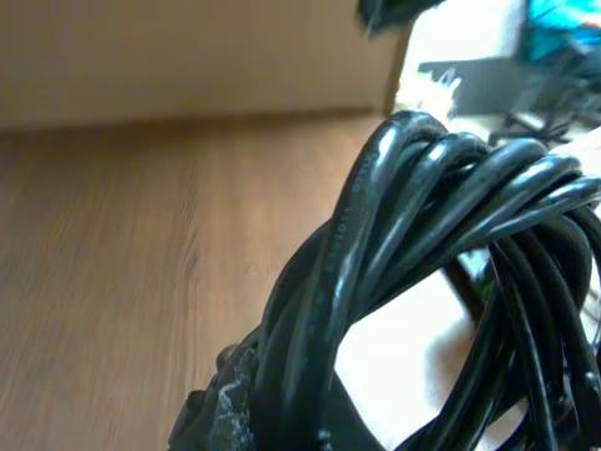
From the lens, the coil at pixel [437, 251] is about 9 centimetres away.
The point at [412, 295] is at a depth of 49 centimetres.
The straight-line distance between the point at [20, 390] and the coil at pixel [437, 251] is 44 centimetres.
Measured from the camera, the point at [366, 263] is 8 centimetres away.
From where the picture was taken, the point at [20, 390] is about 38 centimetres away.
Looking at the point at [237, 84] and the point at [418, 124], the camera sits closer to the point at [418, 124].
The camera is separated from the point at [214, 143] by 75 centimetres.
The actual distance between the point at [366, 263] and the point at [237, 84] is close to 80 centimetres.
